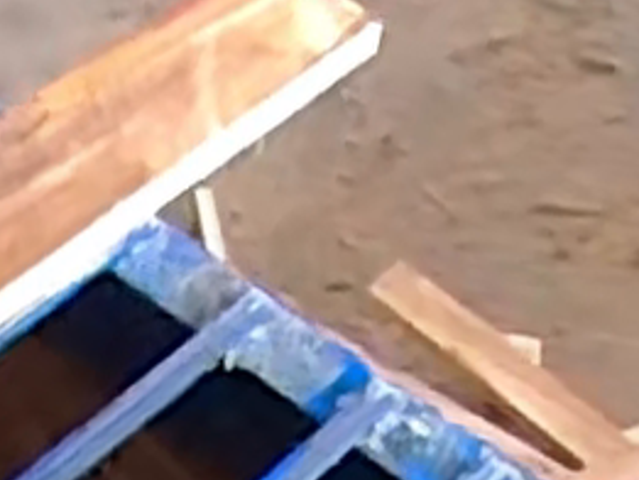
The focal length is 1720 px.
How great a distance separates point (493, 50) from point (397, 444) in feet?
5.686

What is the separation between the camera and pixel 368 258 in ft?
6.675

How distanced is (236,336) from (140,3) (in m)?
1.834

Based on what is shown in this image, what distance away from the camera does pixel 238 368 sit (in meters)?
0.684

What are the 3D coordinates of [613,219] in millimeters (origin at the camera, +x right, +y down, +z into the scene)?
(351, -24, 2112)

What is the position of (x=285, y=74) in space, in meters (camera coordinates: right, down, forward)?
(-0.016, -0.075, 0.790)

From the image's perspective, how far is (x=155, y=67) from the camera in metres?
0.768

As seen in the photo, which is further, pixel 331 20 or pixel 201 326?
pixel 331 20

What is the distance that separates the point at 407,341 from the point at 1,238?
1.219 metres

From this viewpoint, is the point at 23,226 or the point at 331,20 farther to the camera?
the point at 331,20

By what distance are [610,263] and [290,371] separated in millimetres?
1406

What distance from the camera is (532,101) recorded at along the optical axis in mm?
2266

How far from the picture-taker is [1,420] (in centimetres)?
121.7

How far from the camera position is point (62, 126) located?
0.733m

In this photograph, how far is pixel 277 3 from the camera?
2.636 feet

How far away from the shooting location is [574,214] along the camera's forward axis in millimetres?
2108

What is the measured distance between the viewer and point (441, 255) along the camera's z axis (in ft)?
6.835

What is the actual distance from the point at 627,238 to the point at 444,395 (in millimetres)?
347

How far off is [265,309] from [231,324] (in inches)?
0.65

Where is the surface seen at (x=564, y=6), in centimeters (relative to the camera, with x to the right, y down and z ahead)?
(33.8, -32.4, 245.0)
